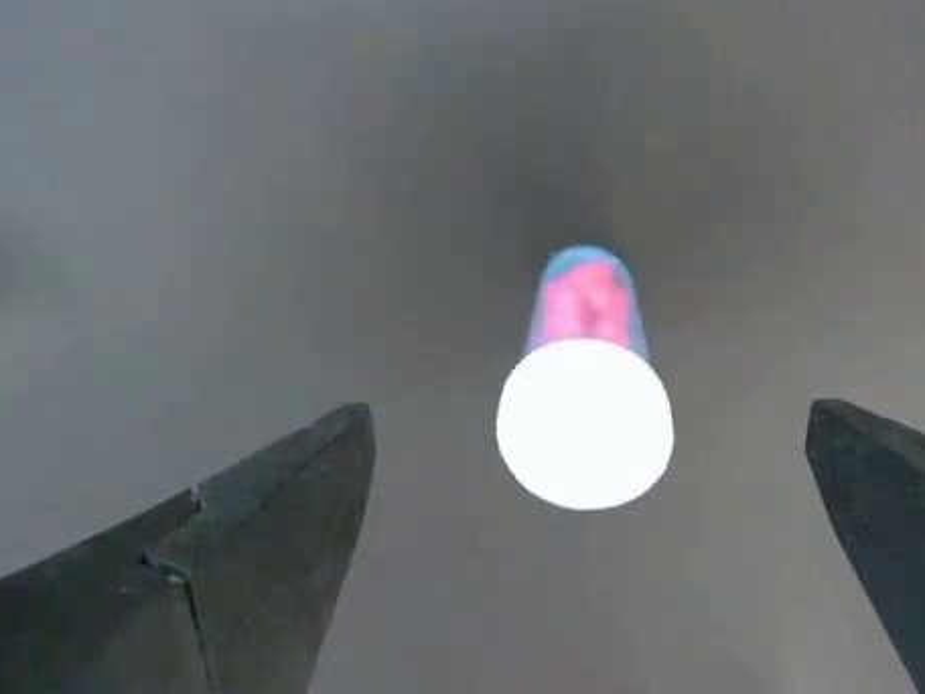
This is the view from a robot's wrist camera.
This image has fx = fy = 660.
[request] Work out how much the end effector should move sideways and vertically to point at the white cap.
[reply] 0.2 inches to the left; 0.3 inches up
